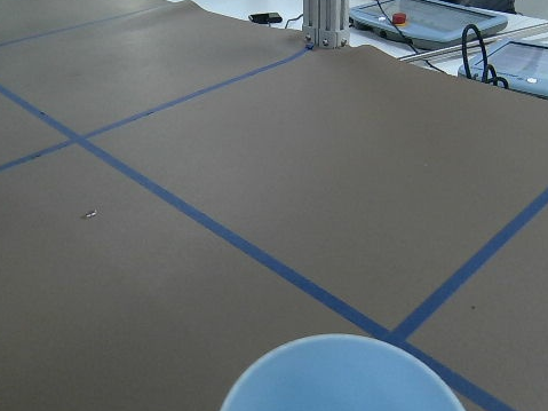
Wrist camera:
### Figure out whether point (15, 330) or point (336, 148) is nearer the camera.
Point (15, 330) is nearer.

### In this picture, how far from the camera is point (522, 199)?
I'd estimate 0.420 meters.

### please estimate depth for point (380, 382)
Point (380, 382) sits about 0.174 meters away.

### How far does the camera sit from point (114, 302)?
Maybe 0.352 meters.

### Determine whether point (87, 21) is located at a distance greater than 2 meters from the camera.
No

### How far does point (140, 24) lie from the point of view of this shot?
0.903 meters.

